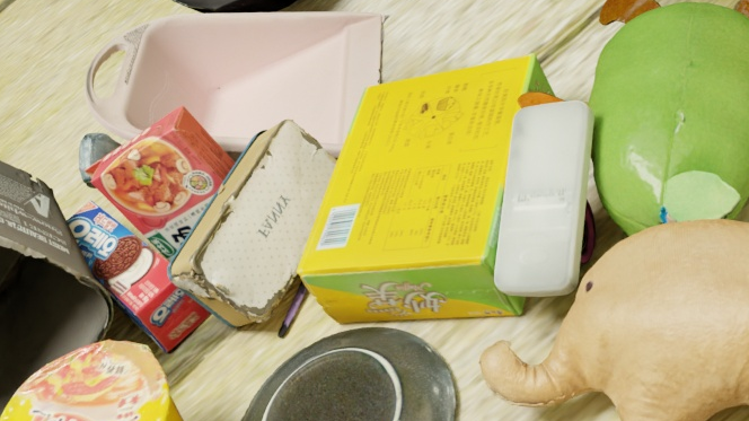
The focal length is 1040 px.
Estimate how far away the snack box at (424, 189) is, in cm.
80.3
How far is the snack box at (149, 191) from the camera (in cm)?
93.4
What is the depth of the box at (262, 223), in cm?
86.8
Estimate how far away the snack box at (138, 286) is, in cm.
95.9
